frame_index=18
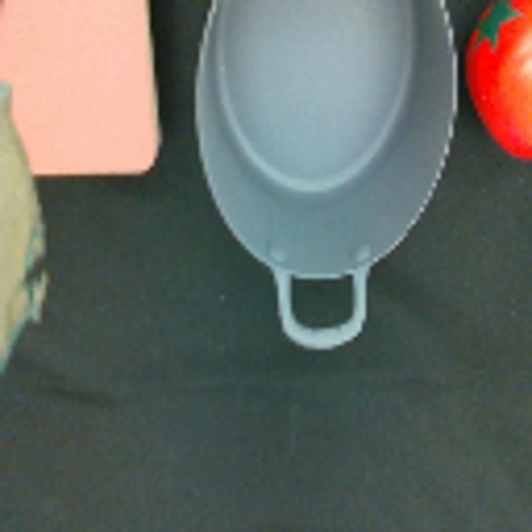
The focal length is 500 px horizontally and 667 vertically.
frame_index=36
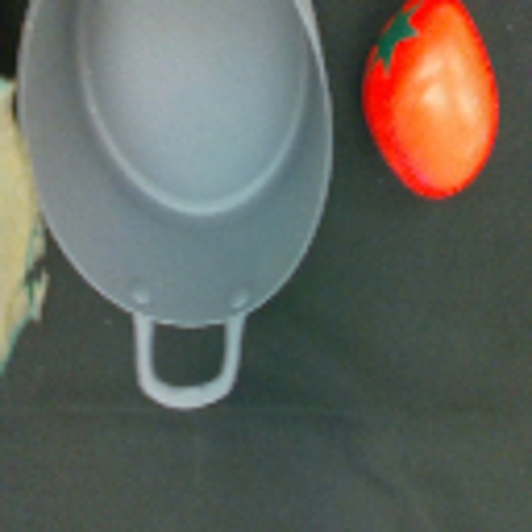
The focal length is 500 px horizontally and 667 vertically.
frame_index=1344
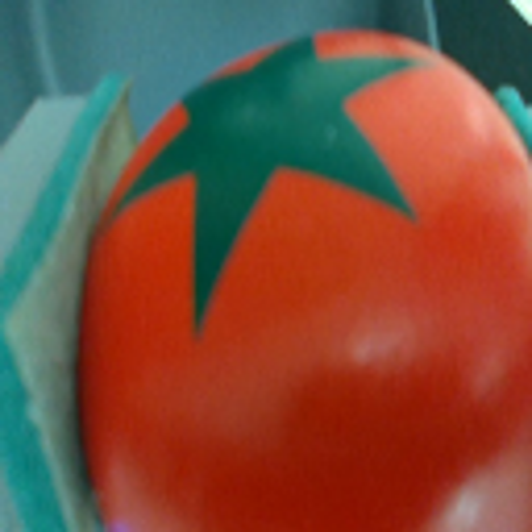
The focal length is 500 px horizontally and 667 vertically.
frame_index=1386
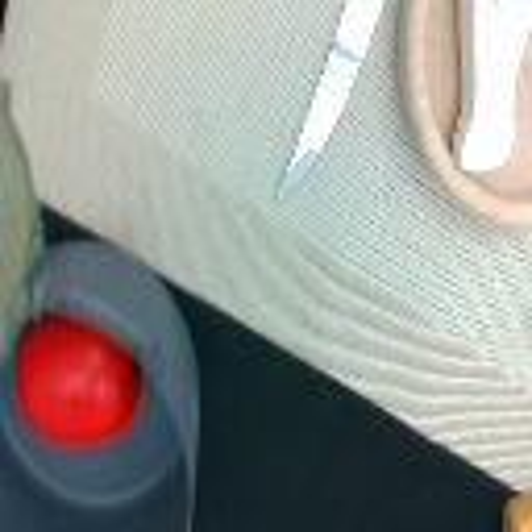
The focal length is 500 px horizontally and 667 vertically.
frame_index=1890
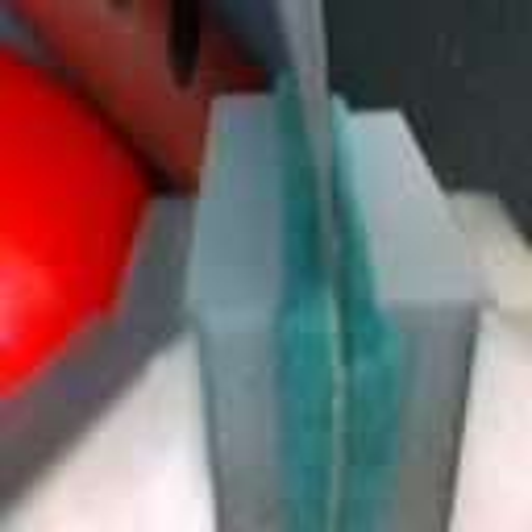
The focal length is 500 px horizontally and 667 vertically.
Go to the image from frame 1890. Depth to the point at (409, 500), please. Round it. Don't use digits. seven centimetres
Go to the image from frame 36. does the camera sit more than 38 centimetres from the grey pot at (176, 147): no
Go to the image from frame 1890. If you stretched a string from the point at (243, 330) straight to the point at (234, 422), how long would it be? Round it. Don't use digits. one centimetre
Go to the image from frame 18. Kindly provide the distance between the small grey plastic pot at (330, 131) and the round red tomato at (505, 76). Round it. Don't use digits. nine centimetres
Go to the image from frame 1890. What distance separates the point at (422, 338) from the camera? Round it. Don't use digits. six centimetres
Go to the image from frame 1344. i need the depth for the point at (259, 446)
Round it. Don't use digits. four centimetres
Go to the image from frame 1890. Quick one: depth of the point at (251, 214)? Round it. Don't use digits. seven centimetres
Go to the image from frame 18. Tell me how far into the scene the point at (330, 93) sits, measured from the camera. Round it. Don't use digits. twenty-nine centimetres
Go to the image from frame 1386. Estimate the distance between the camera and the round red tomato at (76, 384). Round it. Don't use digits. twenty-five centimetres
